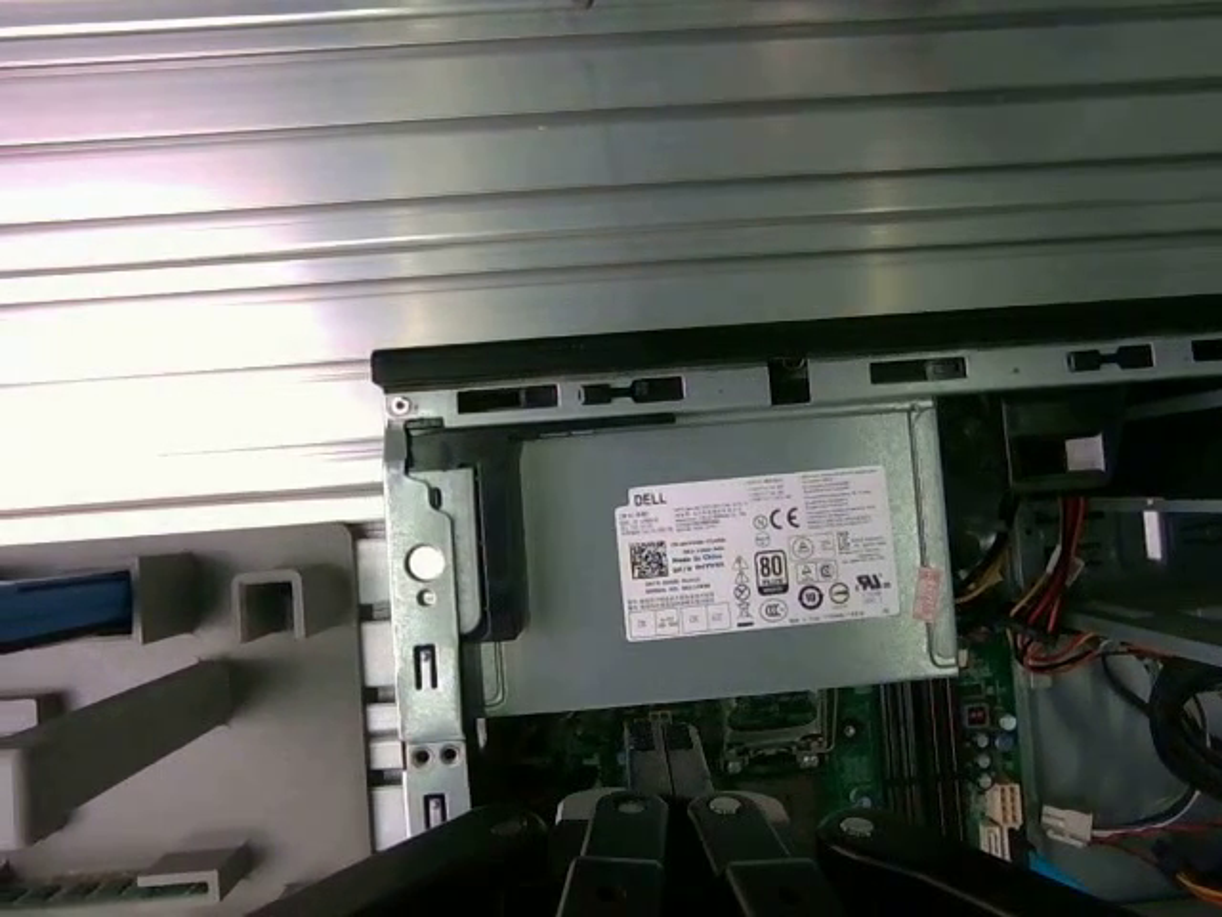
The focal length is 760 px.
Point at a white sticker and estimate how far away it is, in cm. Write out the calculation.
Position in the image: (736, 554)
Edges: (621, 565), (893, 540)
Span in pixels = sqrt((893 - 621)^2 + (565 - 540)^2) = 273 px
Real span: about 7.7 cm
Distance = focal length * real span / span in pixels = 760 * 7.7 / 273 = 21.4 cm
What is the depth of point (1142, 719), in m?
0.36
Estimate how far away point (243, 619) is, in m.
0.32
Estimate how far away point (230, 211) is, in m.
0.37
